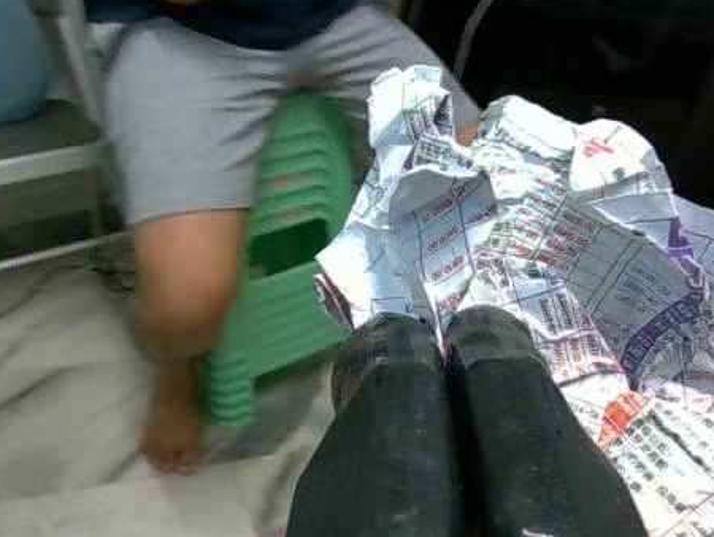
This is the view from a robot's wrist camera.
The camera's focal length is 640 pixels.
Question: Please give distance of the crumpled paper seen at [548, 266] from the spot at [573, 358].
Answer: 0.019 m

Question: Give me the depth of the crumpled paper seen at [548, 266].
1: 0.126 m
2: 0.445 m
3: 0.237 m
Answer: 1

Question: What's the camera's distance to the spot at [218, 291]?
1: 0.435 m
2: 0.772 m
3: 0.245 m
4: 1.372 m
Answer: 2

Question: Which is nearest the camera out of the spot at [299, 531] and the spot at [100, 70]?
1: the spot at [100, 70]
2: the spot at [299, 531]
Answer: 2

Question: How far is the spot at [110, 424] from me, looking through this camera?
1: 3.547 m
2: 1.998 m
3: 1.125 m
4: 6.298 m
Answer: 3

Question: From this vantage point, how far off is the spot at [403, 429]?
1: 0.091 m
2: 0.064 m
3: 0.130 m
4: 0.045 m
Answer: 2

